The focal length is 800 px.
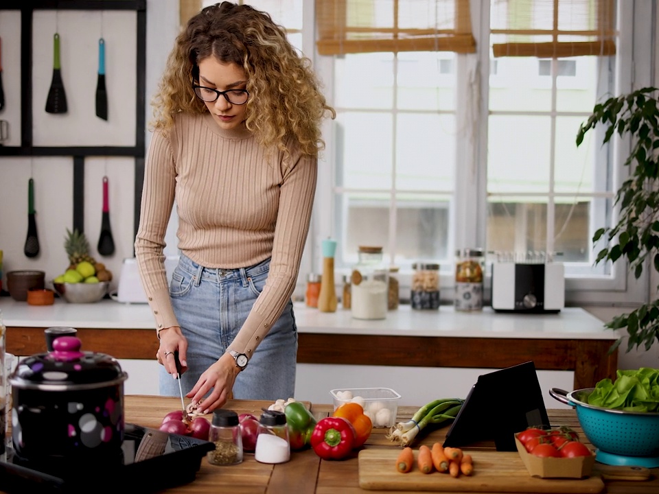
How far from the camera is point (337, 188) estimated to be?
3.63m

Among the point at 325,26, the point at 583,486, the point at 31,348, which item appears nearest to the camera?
the point at 583,486

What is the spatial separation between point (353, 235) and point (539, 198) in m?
0.85

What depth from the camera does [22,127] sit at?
359 centimetres

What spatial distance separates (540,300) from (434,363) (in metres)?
0.66

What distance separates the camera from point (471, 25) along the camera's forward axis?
11.6 ft

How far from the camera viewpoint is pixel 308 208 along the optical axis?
2.15 meters

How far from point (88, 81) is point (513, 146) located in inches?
76.0

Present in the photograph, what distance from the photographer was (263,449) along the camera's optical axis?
153 centimetres

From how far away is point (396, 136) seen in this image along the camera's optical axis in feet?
11.9

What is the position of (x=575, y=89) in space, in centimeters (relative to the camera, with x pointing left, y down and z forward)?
(-109, -70, 357)

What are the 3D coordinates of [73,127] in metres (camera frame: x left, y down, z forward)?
(1.16, -0.54, 3.60)

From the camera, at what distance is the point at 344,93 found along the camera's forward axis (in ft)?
11.9

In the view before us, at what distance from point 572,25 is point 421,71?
2.23 feet

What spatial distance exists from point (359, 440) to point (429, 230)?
216 cm

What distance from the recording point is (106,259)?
362 centimetres

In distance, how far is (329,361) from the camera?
2.98m

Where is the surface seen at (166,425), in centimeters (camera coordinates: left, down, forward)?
(33, 36, 159)

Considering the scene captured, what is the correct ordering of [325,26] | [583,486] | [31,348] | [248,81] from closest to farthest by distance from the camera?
[583,486]
[248,81]
[31,348]
[325,26]

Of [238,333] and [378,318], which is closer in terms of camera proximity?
[238,333]

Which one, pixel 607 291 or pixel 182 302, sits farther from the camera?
pixel 607 291

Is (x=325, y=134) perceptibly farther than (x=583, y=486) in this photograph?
Yes

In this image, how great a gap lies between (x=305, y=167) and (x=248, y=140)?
7.0 inches
